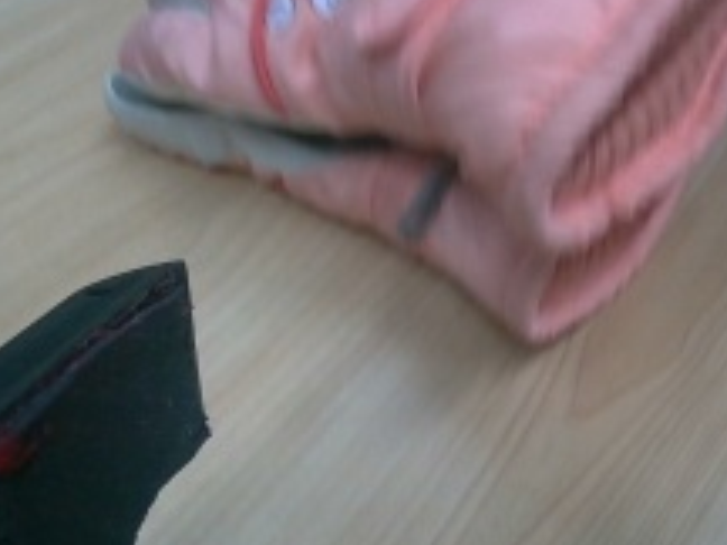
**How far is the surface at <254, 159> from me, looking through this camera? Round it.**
9 in.

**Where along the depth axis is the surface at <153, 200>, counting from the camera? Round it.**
10 in.

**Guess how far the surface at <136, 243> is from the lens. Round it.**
10 in.

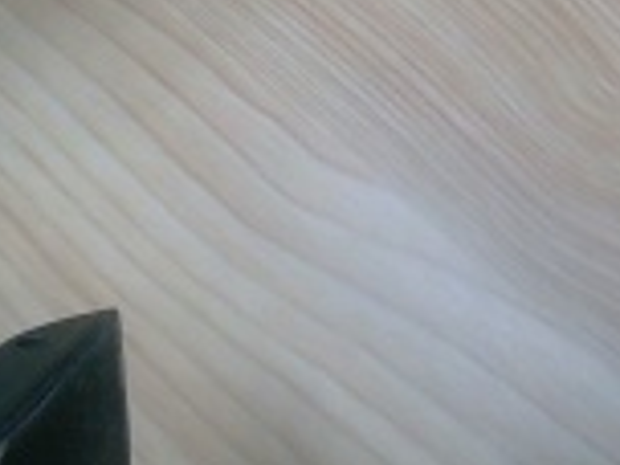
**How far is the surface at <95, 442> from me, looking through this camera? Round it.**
3 in.

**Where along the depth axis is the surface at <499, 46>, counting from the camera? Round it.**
7 in.

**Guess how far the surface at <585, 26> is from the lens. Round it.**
7 in.

